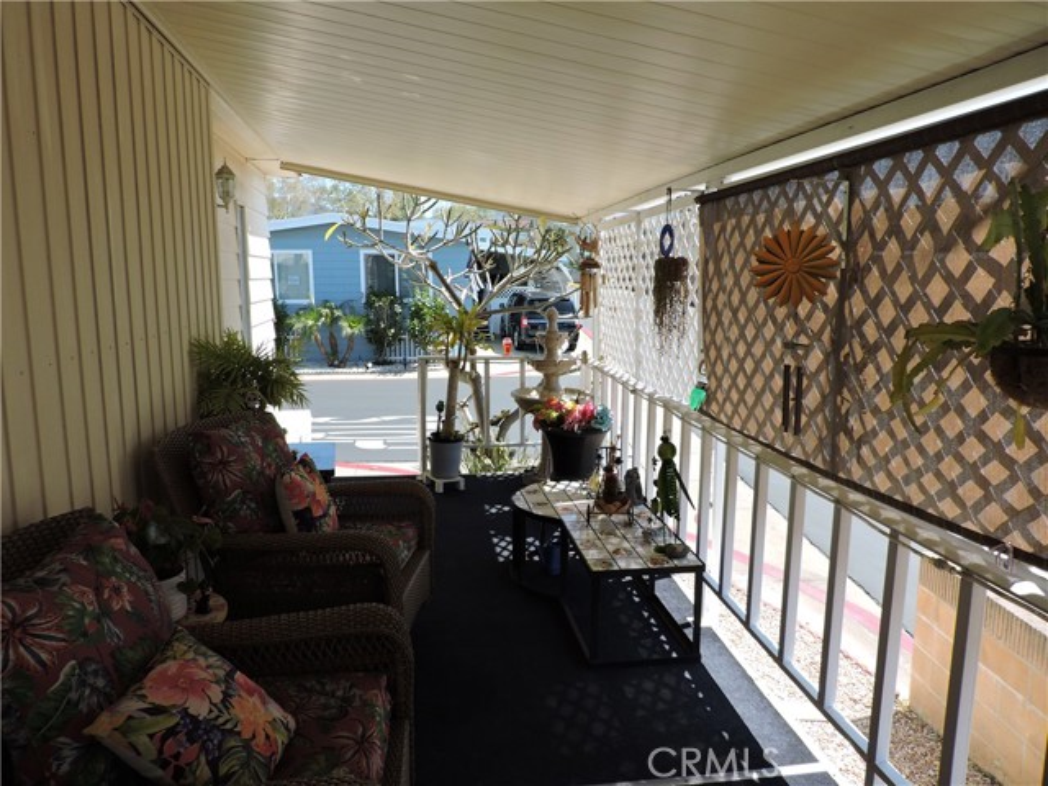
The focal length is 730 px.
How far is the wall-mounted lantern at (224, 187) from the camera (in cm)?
446.9
